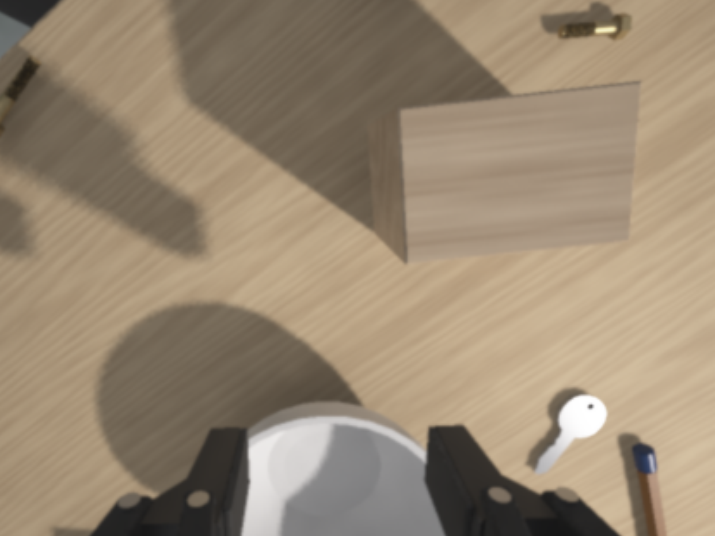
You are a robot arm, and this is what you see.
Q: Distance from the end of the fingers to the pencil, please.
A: 18.6 centimetres
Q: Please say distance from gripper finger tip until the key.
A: 13.7 centimetres
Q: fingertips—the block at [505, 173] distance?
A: 9.3 centimetres
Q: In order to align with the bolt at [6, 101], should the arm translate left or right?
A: left
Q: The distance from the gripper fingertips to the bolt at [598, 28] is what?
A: 17.7 centimetres
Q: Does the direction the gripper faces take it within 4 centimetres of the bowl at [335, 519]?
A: no
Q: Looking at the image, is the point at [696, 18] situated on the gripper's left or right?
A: right
